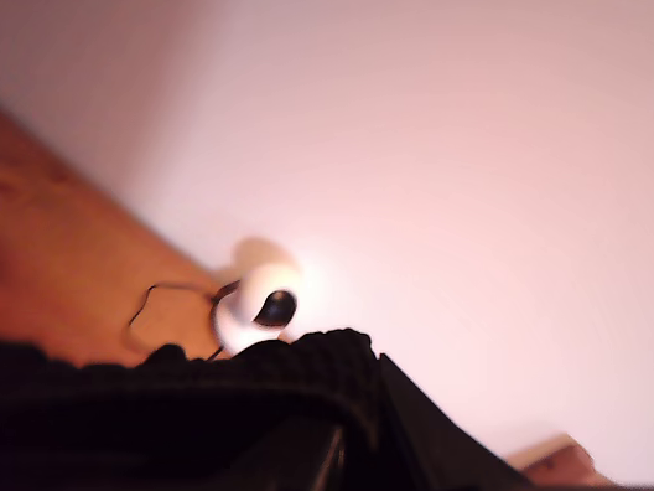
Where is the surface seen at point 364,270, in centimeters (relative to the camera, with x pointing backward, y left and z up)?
(-68.4, -4.6, -3.1)

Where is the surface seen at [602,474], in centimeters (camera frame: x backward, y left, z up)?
(-69.4, -34.7, -28.8)

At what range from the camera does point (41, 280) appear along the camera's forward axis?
2.102 feet

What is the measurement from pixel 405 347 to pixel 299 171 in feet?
0.862

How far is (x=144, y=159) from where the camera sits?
73.1 cm

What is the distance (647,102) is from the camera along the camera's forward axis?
1.604ft

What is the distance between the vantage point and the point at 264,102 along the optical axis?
0.629 m

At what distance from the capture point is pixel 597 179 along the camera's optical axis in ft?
1.749

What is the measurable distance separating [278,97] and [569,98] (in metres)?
0.298

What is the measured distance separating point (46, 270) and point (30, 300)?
0.044 m

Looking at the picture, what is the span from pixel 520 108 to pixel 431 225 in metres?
0.157

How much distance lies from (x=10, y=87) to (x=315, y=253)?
45.4 cm

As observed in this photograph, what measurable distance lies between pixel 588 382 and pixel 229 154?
19.59 inches

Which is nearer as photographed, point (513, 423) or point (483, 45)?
point (483, 45)

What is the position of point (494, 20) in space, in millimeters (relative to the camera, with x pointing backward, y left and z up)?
(-504, -151, 203)

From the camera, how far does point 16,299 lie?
61.2cm

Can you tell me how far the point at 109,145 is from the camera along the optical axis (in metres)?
0.743

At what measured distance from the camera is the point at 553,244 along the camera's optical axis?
1.901 ft

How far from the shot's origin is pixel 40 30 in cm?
69.9
